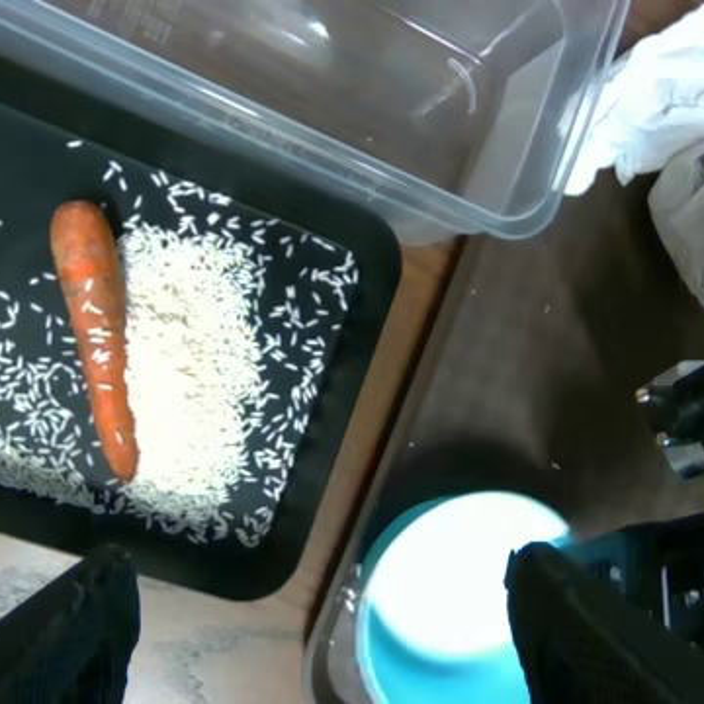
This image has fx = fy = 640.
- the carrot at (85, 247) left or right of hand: left
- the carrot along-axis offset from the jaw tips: 200 mm
